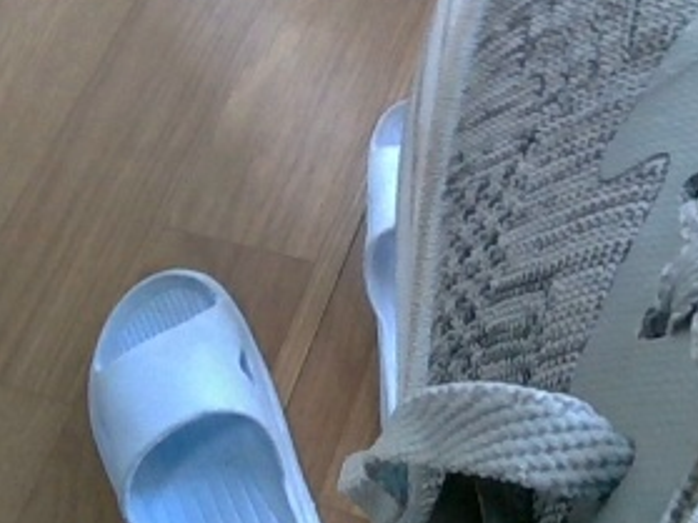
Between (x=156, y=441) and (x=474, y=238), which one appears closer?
(x=474, y=238)

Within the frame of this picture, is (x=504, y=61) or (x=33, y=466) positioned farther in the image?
(x=33, y=466)

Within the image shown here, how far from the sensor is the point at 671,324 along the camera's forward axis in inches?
3.12

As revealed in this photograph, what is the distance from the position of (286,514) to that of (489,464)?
18.84 inches

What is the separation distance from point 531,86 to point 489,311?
2.7 cm

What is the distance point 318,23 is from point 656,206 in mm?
650

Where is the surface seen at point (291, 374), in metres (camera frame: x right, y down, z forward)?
(-0.032, 0.065, 0.595)

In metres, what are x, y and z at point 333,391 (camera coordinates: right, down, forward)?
(-0.007, 0.074, 0.583)

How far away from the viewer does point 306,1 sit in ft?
2.400

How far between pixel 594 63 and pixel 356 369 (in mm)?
484

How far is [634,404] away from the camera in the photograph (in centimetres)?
8.0

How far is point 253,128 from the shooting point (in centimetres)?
69.0

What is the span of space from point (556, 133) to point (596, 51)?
0.036 feet

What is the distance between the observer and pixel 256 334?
2.012 ft

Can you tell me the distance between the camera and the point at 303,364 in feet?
1.954

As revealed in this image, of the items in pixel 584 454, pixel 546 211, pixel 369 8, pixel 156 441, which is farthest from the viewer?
pixel 369 8

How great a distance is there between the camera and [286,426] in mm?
572

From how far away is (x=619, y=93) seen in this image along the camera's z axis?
10.6 centimetres

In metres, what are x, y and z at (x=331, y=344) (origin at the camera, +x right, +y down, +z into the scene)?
(-0.009, 0.048, 0.597)

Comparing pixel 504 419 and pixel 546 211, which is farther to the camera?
pixel 546 211

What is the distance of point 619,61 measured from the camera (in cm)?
10.7

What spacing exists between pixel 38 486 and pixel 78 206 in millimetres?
190

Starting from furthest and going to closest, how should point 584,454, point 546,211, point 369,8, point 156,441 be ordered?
point 369,8 → point 156,441 → point 546,211 → point 584,454
